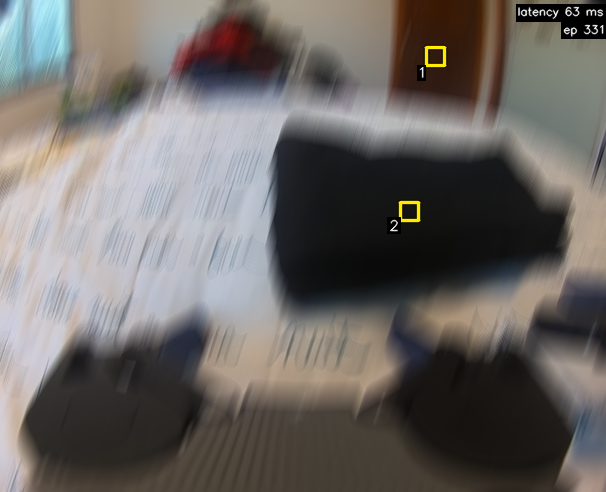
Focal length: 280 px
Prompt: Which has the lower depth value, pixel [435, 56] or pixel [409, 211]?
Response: Pixel [409, 211]

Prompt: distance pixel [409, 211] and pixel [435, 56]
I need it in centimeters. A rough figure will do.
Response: 260 cm

